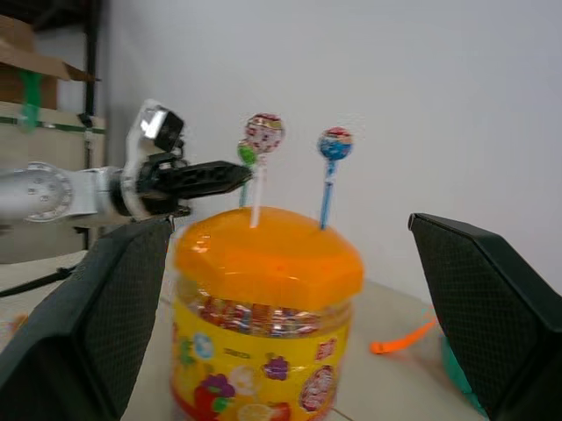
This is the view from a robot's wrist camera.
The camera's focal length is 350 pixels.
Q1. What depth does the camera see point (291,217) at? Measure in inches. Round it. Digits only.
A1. 11

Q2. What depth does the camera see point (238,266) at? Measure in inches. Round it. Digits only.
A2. 9

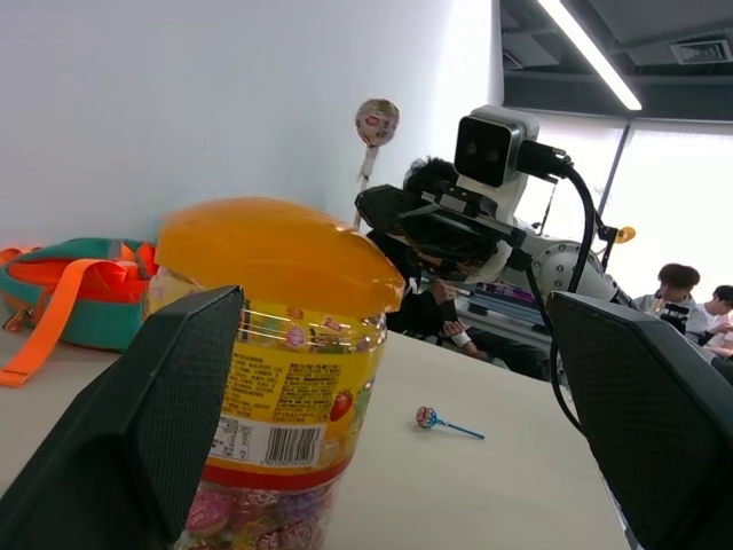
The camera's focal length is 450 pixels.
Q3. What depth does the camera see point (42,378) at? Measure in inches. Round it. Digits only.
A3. 16

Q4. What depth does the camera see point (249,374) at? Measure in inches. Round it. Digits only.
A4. 8

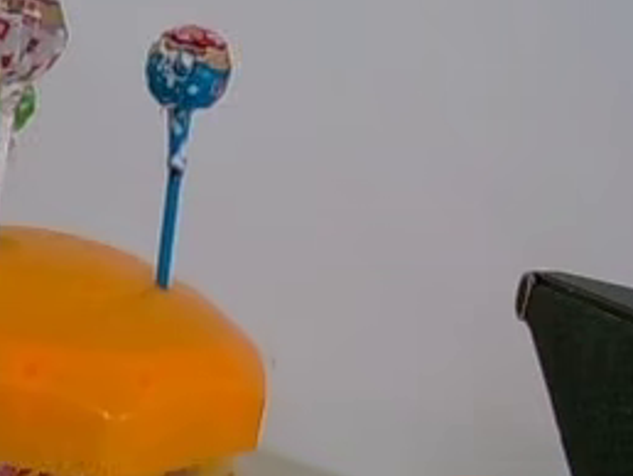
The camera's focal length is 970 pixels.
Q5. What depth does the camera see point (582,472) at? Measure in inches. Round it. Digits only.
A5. 4

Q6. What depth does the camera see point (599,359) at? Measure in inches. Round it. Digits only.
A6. 4

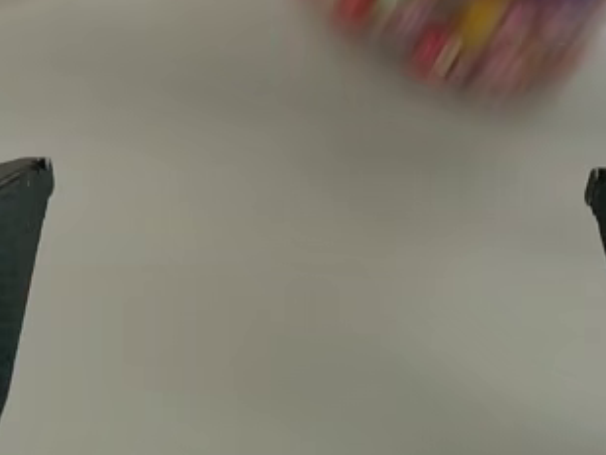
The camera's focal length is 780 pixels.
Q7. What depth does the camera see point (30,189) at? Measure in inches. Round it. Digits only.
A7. 4

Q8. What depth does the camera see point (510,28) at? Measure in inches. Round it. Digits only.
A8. 10

